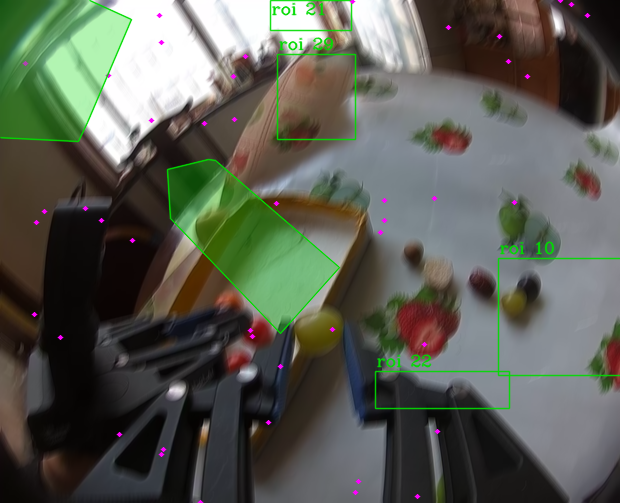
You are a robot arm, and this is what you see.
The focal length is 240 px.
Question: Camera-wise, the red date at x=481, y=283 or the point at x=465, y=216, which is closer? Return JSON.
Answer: {"estimate": "red date at x=481, y=283"}

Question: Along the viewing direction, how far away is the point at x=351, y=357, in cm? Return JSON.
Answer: {"estimate_cm": 9.3}

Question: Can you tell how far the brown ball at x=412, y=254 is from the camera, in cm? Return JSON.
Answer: {"estimate_cm": 22.5}

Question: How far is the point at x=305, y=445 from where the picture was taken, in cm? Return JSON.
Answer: {"estimate_cm": 17.2}

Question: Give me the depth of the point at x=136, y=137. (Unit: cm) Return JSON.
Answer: {"estimate_cm": 82.4}

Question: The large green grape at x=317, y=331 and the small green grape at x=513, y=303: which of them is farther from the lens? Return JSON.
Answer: {"estimate": "small green grape"}

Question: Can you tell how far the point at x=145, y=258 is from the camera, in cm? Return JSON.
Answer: {"estimate_cm": 109.8}

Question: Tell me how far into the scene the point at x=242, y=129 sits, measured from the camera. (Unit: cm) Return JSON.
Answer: {"estimate_cm": 112.5}

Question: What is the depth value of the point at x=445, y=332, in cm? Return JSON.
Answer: {"estimate_cm": 18.9}

